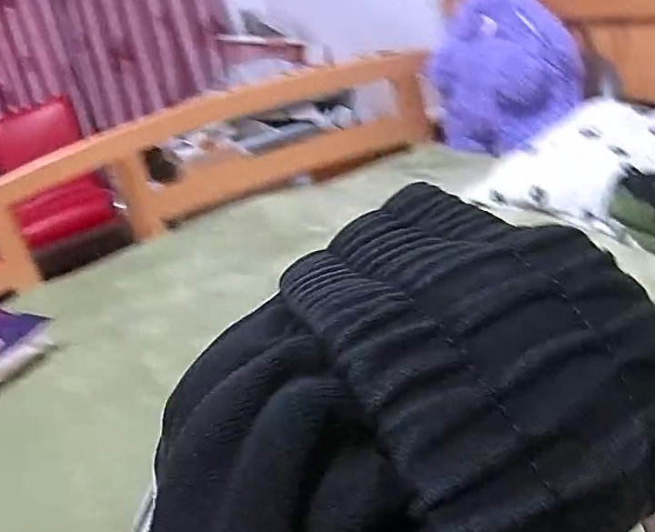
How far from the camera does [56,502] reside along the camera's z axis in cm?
41.8

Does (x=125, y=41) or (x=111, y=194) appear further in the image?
(x=125, y=41)

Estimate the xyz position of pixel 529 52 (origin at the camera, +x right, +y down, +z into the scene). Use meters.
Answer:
(0.398, -0.443, 1.014)

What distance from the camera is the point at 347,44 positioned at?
200.8 cm

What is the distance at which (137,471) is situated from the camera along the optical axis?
437 millimetres

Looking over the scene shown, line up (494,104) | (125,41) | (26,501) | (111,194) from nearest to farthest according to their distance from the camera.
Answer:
(26,501) < (494,104) < (111,194) < (125,41)

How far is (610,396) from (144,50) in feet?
8.440

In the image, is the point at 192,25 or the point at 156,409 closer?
the point at 156,409

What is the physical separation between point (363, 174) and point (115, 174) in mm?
517

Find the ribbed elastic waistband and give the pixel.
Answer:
[510,379]

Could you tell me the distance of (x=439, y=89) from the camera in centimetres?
123.1

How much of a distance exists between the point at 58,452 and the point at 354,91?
1.949 m

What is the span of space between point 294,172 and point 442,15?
63.5 cm

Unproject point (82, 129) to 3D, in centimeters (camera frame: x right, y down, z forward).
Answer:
(-101.2, -63.7, 221.7)

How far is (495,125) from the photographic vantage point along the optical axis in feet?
3.673

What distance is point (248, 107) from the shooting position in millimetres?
1139

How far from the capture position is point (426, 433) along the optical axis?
0.072 m

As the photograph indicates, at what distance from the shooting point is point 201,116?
1.102m
